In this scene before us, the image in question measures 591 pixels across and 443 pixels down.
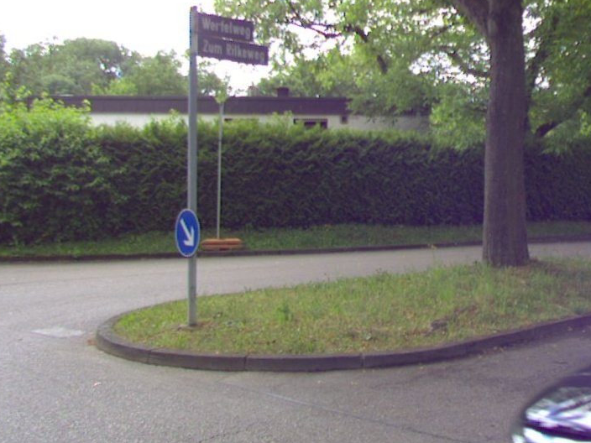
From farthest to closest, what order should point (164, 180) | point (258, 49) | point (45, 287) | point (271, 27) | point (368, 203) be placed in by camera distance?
point (271, 27) → point (368, 203) → point (164, 180) → point (45, 287) → point (258, 49)

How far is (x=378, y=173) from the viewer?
64.9ft

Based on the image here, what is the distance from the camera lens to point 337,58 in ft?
99.6

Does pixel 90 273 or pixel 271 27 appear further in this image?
pixel 271 27

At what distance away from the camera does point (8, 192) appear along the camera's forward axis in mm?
17734

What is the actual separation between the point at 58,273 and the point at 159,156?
14.0 ft

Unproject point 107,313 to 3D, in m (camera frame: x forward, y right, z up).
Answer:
(10.08, -2.11, -1.01)

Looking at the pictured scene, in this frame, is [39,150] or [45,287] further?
[39,150]

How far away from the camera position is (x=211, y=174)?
18653mm

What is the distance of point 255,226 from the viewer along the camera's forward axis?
19.3m

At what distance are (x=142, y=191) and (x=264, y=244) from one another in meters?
2.81

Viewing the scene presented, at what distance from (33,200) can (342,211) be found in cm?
665

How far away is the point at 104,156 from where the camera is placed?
18334 millimetres

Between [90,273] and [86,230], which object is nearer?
[90,273]

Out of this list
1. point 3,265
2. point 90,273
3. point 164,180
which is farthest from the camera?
point 164,180

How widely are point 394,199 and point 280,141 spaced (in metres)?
3.08

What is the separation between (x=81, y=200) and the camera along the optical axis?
58.8 ft

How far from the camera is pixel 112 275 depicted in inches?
565

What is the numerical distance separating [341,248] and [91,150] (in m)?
5.58

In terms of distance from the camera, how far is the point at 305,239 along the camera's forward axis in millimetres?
18583

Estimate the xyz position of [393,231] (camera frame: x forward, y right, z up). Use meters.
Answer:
(19.90, 2.35, -0.25)

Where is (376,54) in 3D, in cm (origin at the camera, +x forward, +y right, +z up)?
(2769, 272, 543)

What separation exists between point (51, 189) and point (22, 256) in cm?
140
